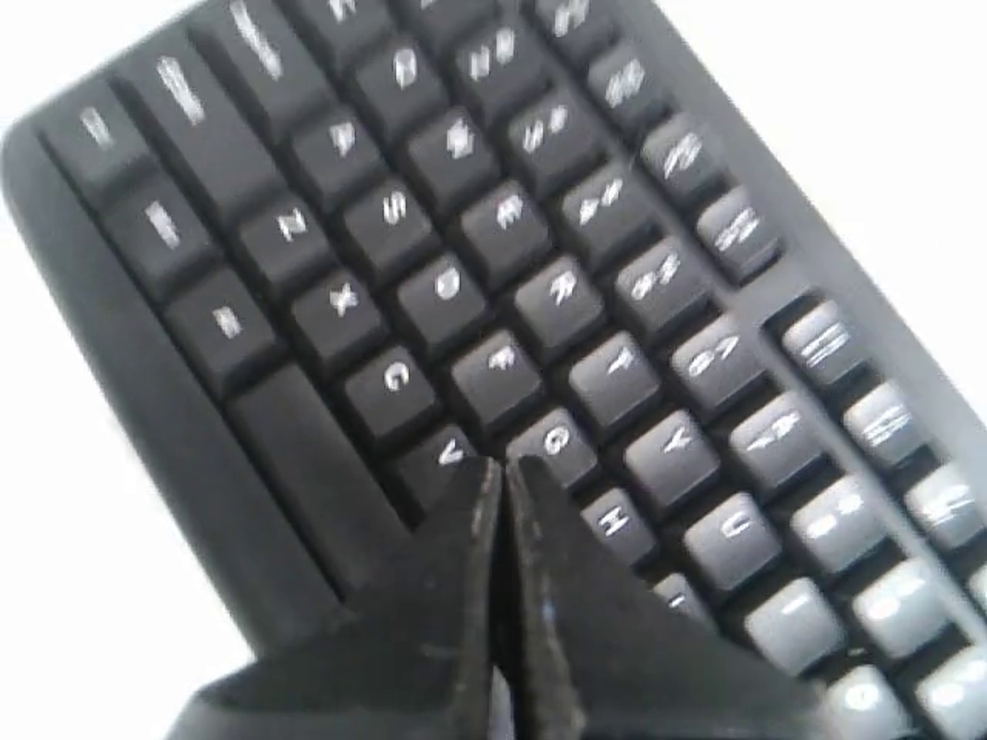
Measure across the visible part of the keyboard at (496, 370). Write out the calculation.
Physical size ~ 17.3 cm
Edges: (93, 370), (938, 370)
Size in pixels = 938 - 93 = 845 px
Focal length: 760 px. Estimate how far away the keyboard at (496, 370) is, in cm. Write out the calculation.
Depth = focal length * physical size / size in pixels = 760 * 17.3 / 845 = 15.6 cm
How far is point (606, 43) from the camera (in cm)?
16.2
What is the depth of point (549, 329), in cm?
15.2
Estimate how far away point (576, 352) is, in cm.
15.4
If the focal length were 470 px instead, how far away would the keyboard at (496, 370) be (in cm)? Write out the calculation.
Depth = focal length * physical size / size in pixels = 470 * 17.3 / 845 = 9.6 cm
